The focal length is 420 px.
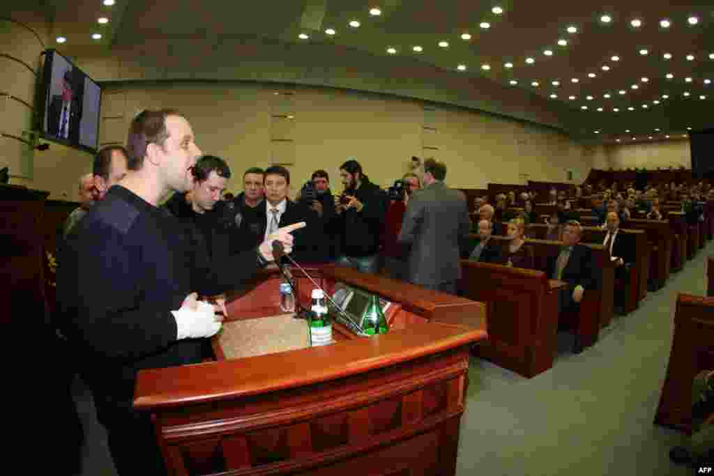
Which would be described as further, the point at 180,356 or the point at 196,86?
the point at 196,86

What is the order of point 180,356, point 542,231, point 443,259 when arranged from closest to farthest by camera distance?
point 180,356 < point 443,259 < point 542,231

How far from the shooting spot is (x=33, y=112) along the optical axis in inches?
231

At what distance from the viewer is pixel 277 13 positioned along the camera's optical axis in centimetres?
693

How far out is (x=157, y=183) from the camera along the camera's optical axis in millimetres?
1170

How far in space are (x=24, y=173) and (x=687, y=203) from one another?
426 inches

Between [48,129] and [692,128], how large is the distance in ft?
64.9

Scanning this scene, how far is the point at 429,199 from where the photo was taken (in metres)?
3.14

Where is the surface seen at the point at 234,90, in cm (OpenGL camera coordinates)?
(-253, 305, -862)

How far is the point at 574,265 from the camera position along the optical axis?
3904mm

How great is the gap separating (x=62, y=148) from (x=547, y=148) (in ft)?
48.3

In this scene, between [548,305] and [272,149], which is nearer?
[548,305]

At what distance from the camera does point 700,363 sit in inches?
97.3

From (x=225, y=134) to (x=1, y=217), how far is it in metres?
6.83

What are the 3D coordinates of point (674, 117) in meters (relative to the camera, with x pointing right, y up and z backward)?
(11.86, 4.51, -15.59)

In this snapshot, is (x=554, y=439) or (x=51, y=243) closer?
(x=554, y=439)

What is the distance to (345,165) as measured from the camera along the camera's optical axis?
3.85 metres

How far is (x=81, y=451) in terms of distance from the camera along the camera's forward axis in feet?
7.50

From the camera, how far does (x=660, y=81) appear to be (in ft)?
37.9

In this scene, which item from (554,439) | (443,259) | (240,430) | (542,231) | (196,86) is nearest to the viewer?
(240,430)

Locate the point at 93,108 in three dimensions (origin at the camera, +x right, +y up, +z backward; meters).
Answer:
(-4.42, 2.18, -7.01)

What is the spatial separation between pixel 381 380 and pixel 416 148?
34.3 ft

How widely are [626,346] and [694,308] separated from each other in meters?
1.50
